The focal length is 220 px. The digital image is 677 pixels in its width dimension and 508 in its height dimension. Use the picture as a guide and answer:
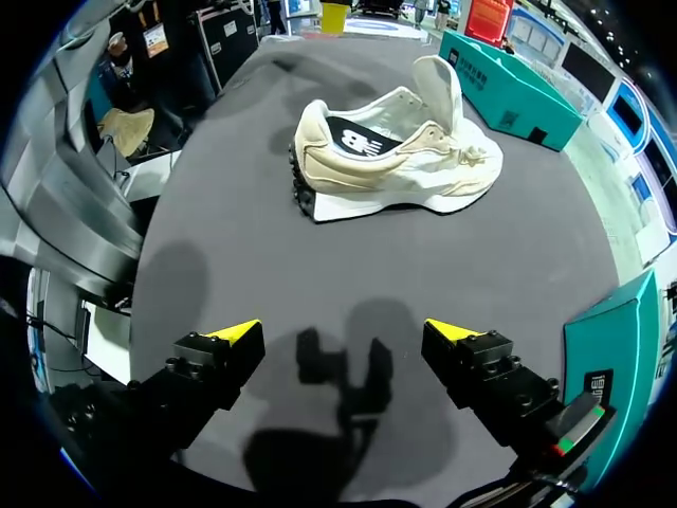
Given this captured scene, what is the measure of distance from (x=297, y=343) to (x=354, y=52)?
30.31 inches

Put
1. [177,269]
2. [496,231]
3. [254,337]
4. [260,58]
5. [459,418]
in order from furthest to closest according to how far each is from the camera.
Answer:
[260,58] > [496,231] > [177,269] > [459,418] > [254,337]

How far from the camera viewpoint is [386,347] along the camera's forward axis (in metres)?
0.198

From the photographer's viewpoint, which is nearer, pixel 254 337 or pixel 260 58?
pixel 254 337

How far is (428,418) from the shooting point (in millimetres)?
163

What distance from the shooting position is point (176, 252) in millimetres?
235

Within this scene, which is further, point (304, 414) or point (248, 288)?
point (248, 288)

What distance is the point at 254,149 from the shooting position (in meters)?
0.308

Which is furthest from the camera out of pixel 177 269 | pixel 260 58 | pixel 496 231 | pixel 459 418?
pixel 260 58

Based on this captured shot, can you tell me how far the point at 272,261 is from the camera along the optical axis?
9.19 inches

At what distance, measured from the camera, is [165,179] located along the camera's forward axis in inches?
22.70

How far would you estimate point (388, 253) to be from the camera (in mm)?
239

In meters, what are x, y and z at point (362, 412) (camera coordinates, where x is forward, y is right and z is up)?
(0.169, 0.018, -0.161)

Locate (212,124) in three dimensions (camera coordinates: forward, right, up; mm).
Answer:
(348, -264, 240)

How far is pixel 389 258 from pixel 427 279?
0.157 ft

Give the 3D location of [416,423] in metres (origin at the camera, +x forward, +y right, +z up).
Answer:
(0.161, 0.073, -0.180)

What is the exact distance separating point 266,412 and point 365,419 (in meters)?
0.098

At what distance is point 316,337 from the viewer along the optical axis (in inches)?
7.95

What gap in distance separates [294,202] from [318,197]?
1.99 inches

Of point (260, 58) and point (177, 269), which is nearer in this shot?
point (177, 269)

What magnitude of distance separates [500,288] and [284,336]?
9.93 inches

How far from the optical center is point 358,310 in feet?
0.699

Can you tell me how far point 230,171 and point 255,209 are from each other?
0.294ft
